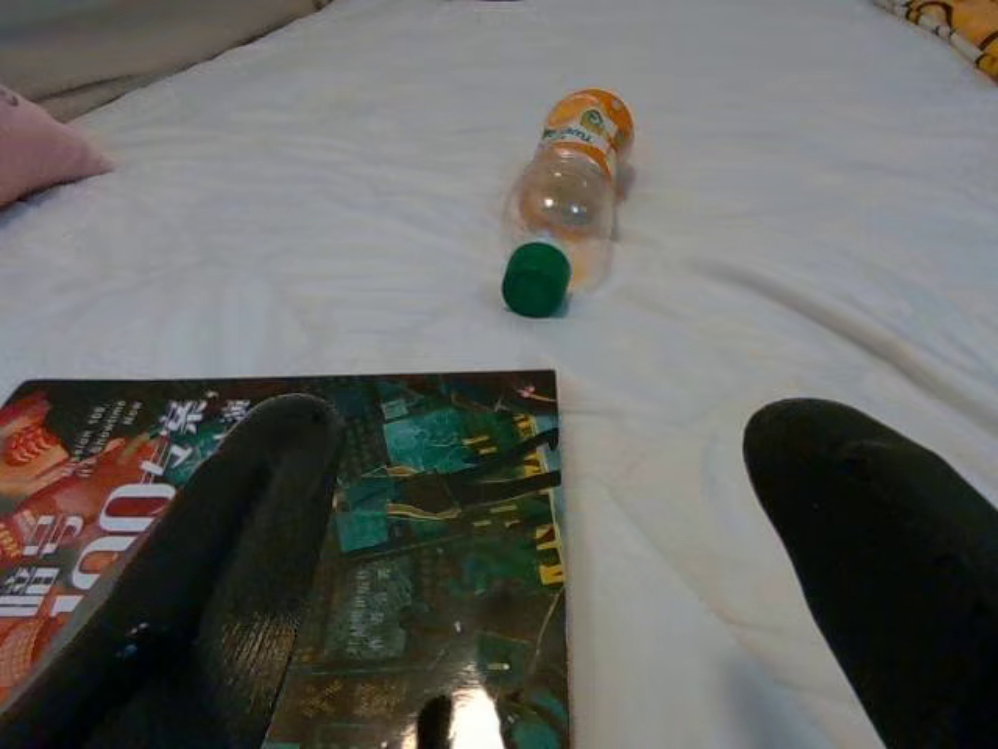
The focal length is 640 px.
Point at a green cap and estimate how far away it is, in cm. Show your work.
Location: (538, 272)
Endpoints: (527, 316), (545, 244)
Apparent size = √((545 − 527)² + (316 − 244)²) = 74 px
Real size ≈ 3.3 cm
Distance from the camera = focal length × real size ÷ apparent size = 640 × 3.3 ÷ 74 = 28.5 cm
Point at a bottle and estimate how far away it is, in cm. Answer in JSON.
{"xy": [563, 198], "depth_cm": 33.7}
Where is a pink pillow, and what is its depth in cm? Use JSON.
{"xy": [42, 155], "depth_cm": 44.8}
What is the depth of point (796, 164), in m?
0.385
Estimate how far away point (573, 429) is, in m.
0.225
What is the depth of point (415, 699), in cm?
15.7
